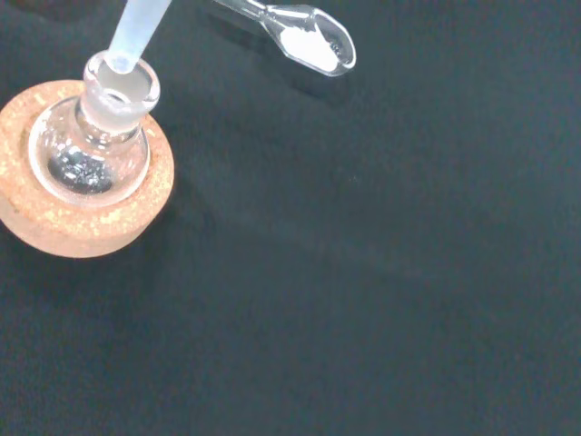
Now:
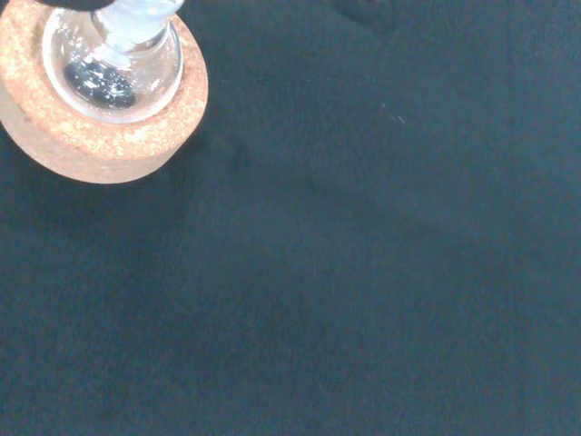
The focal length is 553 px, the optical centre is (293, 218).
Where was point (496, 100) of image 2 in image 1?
[446, 156]
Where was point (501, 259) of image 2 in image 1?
[456, 302]
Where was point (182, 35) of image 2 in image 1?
[150, 128]
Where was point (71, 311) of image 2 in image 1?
[57, 372]
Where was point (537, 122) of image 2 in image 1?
[487, 173]
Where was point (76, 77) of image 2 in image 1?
[60, 170]
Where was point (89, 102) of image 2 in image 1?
[71, 190]
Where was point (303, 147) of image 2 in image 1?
[266, 212]
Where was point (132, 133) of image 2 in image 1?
[106, 215]
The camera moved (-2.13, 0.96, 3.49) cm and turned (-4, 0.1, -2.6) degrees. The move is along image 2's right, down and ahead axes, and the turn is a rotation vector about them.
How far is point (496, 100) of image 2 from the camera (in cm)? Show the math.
Same point in image 1: (446, 156)
Lens distortion: small
Corrected for the turn = (446, 156) rotated by (4, -0.1, 2.6) degrees = (450, 124)
Disparity in x = 450 - 496 = -46 px
Pixels from centre = 450 - 293 = 157 px
Depth = (focal length · move right - pixels from centre · move ahead) / disparity = (553 · (-2.13) - 157 · 3.49) / (-46) = (-1177.89 - 547.93) / (-46) = -1725.82 / (-46) = 37.5 cm
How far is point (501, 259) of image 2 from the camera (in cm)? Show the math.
Same point in image 1: (456, 302)
Lens distortion: small
Corrected for the turn = (456, 302) rotated by (4, -0.1, 2.6) degrees = (450, 270)
Disparity in x = 450 - 501 = -51 px
Pixels from centre = 450 - 293 = 157 px
Depth = (focal length · move right - pixels from centre · move ahead) / disparity = (553 · (-2.13) - 157 · 3.49) / (-51) = (-1177.89 - 547.93) / (-51) = -1725.82 / (-51) = 33.8 cm
